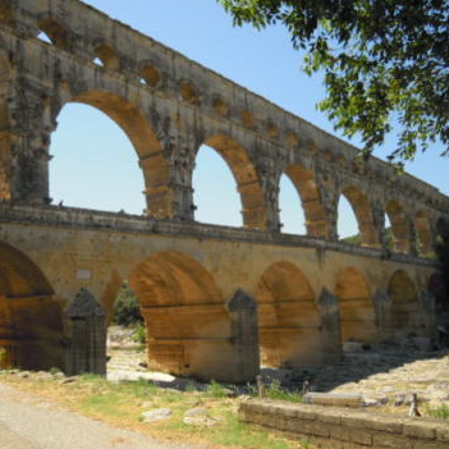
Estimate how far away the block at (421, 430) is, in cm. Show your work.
Edges: (402, 427), (436, 435)
Physical size ~ 38.2 cm
Apparent size = sqrt((436 - 402)**2 + (435 - 427)**2) = 35 px
Focal length ~ 520 px
Distance = focal length * physical size / apparent size = 520 * 38.2 / 35 = 567.5 cm
